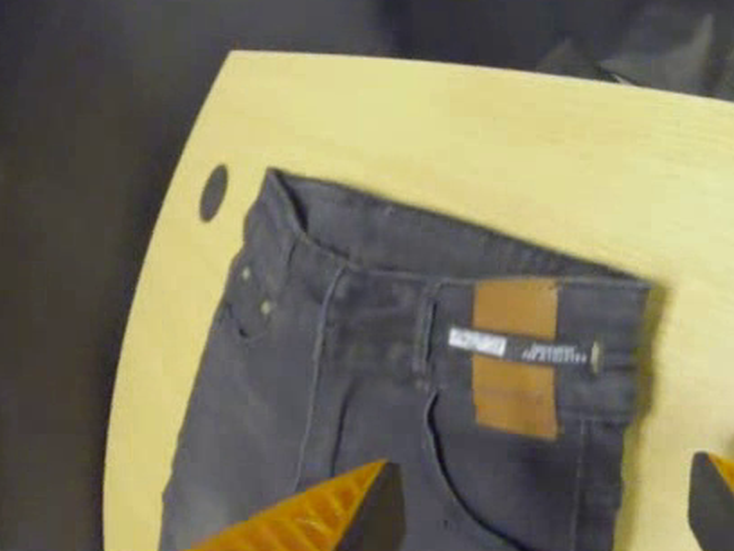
From where this photo was taken, how far away is the waist @ (465, 290)? [millimetres]

214 millimetres.

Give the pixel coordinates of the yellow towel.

There isn't a yellow towel in this view.

Judge whether the spot at (101, 54) lies more than 1100 millimetres away from the camera. Yes or no?

No.

